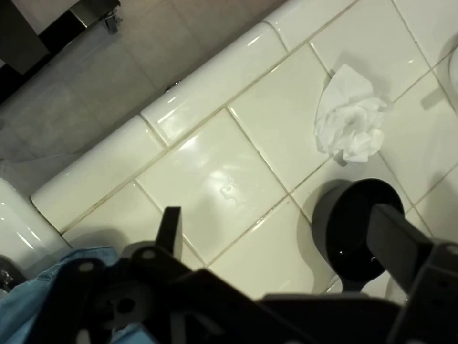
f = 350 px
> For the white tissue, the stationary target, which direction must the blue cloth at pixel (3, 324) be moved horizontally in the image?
right
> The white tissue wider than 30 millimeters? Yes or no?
yes
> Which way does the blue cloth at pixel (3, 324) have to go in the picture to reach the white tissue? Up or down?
up
